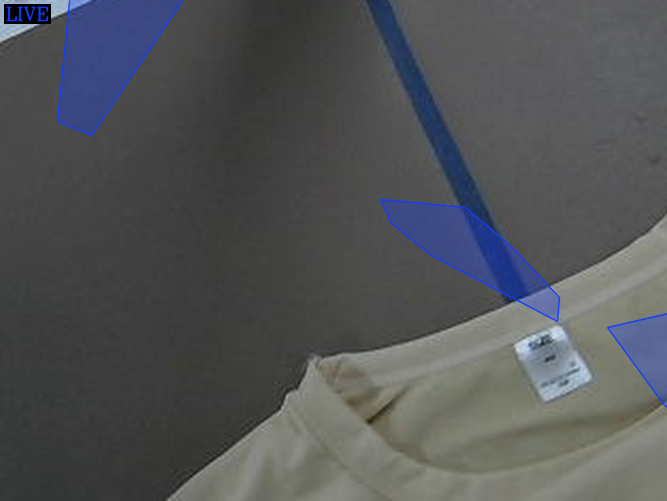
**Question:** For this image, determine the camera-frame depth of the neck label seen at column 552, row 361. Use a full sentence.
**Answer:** From the viewpoint of this photo, the neck label seen at column 552, row 361 is 40.4 cm away.

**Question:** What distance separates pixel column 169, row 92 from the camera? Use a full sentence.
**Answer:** From where the picture was taken, pixel column 169, row 92 is about 49.6 cm away.

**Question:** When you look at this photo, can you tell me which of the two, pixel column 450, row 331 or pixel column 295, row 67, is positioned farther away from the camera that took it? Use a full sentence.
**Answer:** Between pixel column 450, row 331 and pixel column 295, row 67, the object deeper in the scene is pixel column 295, row 67.

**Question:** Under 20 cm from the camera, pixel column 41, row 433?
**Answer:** no

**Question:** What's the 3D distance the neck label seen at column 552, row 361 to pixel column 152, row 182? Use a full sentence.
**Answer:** A straight line from the neck label seen at column 552, row 361 to pixel column 152, row 182 would be 20.4 cm long.

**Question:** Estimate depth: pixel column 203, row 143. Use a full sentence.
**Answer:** Judging by eye, pixel column 203, row 143 is 48.0 cm from the camera.

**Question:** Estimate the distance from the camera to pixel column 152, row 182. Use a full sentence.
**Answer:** The camera is separated from pixel column 152, row 182 by 47.8 cm.

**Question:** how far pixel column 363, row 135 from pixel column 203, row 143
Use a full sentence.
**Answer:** A string stretched from pixel column 363, row 135 to pixel column 203, row 143 would measure 7.9 cm.

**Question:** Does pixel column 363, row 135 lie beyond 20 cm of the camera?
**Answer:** yes

